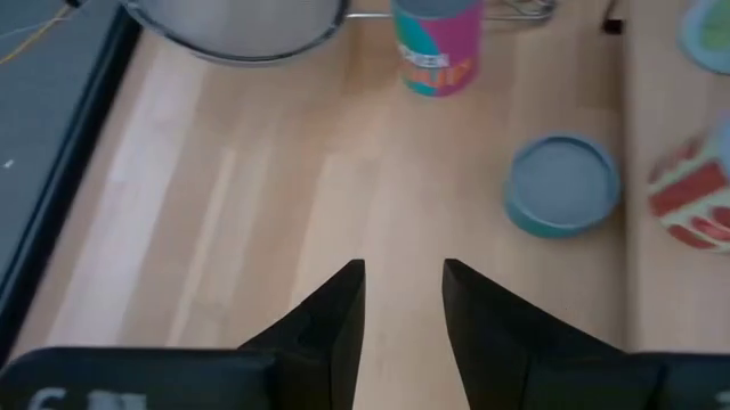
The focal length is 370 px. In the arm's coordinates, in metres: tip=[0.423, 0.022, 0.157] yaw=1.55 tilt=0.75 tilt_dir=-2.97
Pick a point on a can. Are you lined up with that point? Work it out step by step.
Can: at (437, 23)
Where the gripper would land if lowered vertically: (424, 320)
Offset right in the picture ~ 0.022 m
Offset up in the picture ~ 0.164 m
Picture right, in the arm's axes = (cos(yaw), sin(yaw)) = (cos(1.55), sin(1.55)) = (0.021, 1.000)
Picture up, in the arm's axes = (-sin(yaw), cos(yaw)) = (-1.000, 0.021)
Move = offset right * picture right + offset up * picture up = 0.022 * (0.021, 1.000) + 0.164 * (-1.000, 0.021) = (-0.164, 0.025) m
Goal = tip + move = (0.423, 0.022) + (-0.164, 0.025) = (0.259, 0.047) m
Distance to move = sqrt((-0.164)**2 + 0.025**2) = 0.166 m
Lined up (within 0.02 m)? 0.166 >= 0.02, so no
